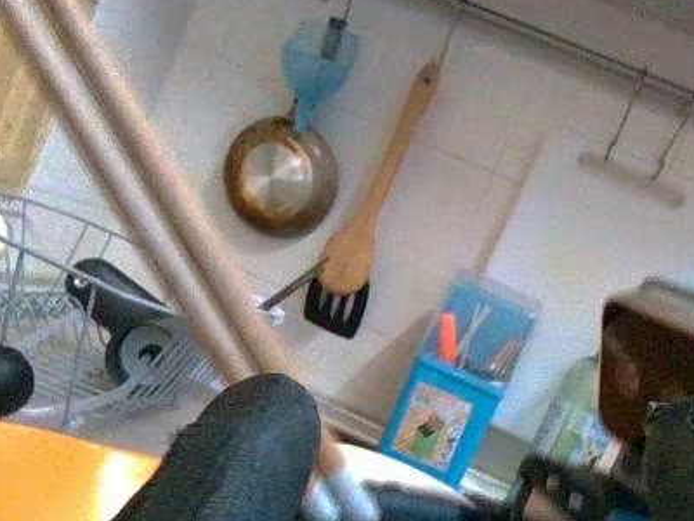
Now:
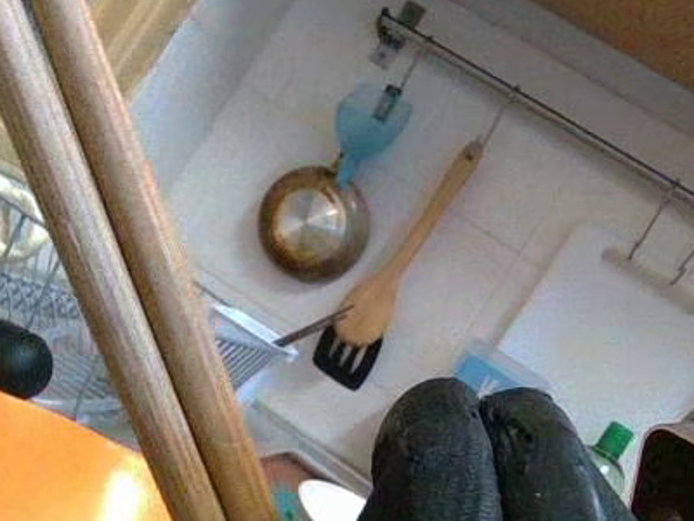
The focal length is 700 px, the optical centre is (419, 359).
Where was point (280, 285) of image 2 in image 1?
[257, 246]
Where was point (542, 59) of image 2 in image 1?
out of view
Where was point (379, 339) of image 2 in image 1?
[365, 284]
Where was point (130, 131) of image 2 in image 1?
moved
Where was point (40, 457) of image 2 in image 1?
[25, 474]
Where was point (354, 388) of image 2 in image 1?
[350, 336]
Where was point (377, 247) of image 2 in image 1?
[348, 191]
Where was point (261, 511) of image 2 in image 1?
moved
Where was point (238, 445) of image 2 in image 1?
moved
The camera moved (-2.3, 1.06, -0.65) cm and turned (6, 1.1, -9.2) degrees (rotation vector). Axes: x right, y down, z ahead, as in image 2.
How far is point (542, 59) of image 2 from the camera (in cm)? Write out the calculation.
Match in image 1: out of view, so can't triangulate
Depth ≈ 81.2 cm
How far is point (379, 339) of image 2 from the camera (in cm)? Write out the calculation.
Match in image 1: (365, 284)
Lens distortion: small
Without the rotation = (365, 284) rotated by (-6, -1.1, 9.2) degrees = (359, 349)
Parallax in x = 359 − 379 = -20 px
Pixels from centre = 359 − 419 = -60 px
Depth = (focal length × move right − pixels from centre × move ahead) / parallax = (700 × (-2.3) − (-60) × (-0.65)) / (-20) = (-1610 − 39) / (-20) = -1649 / (-20) = 82.5 cm
